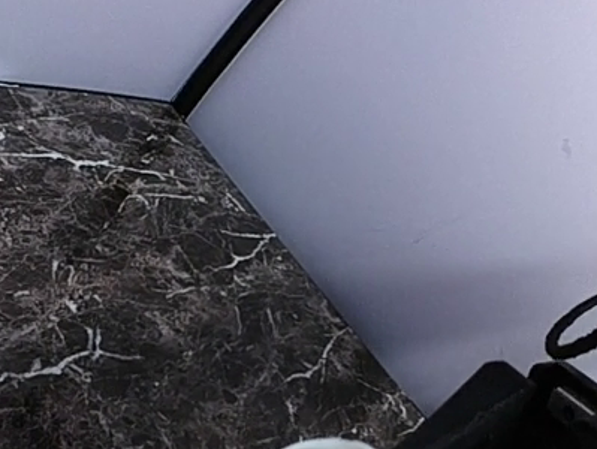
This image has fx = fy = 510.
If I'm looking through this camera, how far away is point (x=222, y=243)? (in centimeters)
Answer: Approximately 64.9 cm
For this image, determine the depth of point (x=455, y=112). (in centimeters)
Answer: Approximately 70.1 cm
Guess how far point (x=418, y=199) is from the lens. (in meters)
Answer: Approximately 0.736 m
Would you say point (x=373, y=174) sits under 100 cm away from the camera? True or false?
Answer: True
